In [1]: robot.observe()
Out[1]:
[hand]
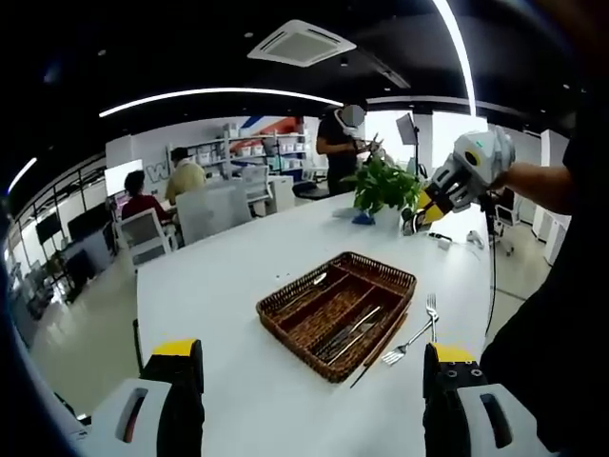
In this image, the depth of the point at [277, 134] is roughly 513.7 cm.
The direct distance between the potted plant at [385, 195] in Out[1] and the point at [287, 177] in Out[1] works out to 258.4 cm.
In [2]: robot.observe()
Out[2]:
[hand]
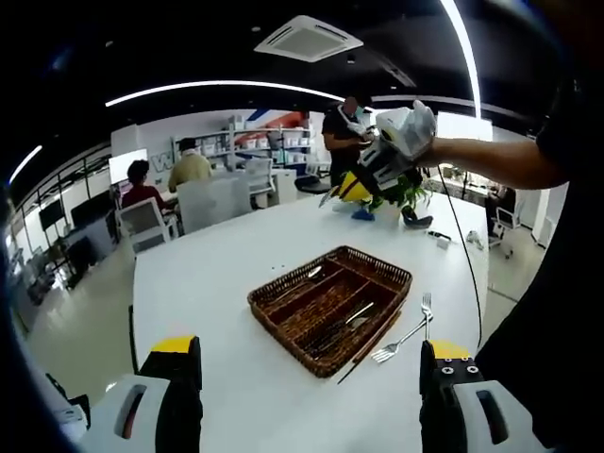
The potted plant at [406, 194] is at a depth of 75.2 cm.
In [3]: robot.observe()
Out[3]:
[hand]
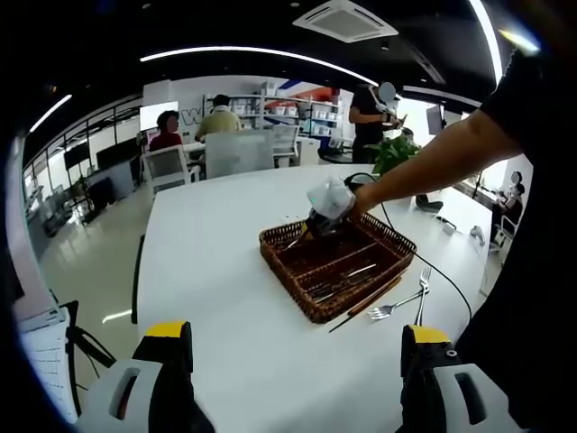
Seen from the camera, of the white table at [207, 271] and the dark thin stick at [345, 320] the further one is the white table.
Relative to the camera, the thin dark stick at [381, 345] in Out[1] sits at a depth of 36.6 cm.
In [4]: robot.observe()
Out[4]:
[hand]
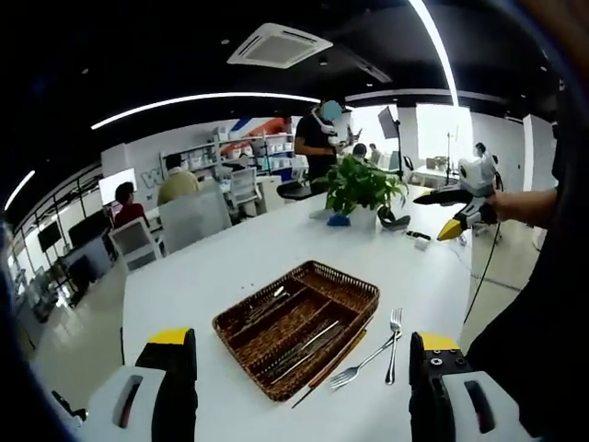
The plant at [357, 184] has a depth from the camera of 74.9 cm.
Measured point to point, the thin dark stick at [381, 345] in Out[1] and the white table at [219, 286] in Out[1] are 49.5 cm apart.
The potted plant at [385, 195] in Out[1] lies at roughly 82.2 cm from the camera.
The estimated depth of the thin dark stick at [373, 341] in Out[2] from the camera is 35.9 cm.
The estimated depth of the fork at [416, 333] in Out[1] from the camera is 38.0 cm.
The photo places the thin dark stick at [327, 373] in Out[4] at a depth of 31.1 cm.
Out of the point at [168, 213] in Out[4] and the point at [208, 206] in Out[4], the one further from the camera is the point at [208, 206] in Out[4].
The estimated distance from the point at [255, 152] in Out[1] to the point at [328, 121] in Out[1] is 399.3 cm.
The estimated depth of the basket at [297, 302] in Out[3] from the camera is 33.7 cm.
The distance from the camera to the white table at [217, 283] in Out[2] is 53.6 cm.
